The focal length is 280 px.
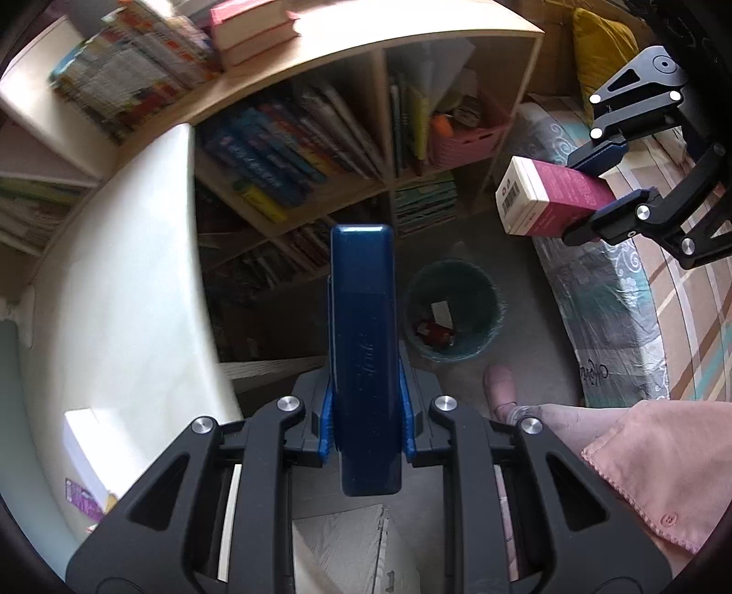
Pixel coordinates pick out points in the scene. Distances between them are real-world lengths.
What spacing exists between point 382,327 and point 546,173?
10.5 cm

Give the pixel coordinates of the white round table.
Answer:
(124, 293)

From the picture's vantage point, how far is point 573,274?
59.1 cm

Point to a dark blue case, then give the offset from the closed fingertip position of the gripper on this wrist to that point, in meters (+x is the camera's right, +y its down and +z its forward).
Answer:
(364, 347), offset (0.000, -0.017, -0.051)

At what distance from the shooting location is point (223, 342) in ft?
2.012

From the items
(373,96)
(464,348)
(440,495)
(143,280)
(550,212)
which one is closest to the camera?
(550,212)

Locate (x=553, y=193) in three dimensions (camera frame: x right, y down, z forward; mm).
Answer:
(82, -41, 99)

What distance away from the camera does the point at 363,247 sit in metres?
0.084

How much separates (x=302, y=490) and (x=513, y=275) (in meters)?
1.059

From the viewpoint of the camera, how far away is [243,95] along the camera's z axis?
0.825 feet

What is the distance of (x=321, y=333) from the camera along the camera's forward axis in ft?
2.991

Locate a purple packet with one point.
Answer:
(83, 498)

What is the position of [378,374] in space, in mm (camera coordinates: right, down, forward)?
(3, 25, 79)

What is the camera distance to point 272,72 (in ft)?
0.798

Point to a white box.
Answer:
(85, 439)

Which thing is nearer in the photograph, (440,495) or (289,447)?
(289,447)

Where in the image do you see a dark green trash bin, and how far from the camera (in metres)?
(485, 286), 0.644 metres

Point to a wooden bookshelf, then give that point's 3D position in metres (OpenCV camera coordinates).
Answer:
(320, 151), at (-0.091, -0.270, 0.510)

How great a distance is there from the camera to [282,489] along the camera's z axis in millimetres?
49

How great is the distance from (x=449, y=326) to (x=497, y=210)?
48.2 cm

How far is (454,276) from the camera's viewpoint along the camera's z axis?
0.701 meters

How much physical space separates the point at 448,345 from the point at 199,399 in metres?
0.688
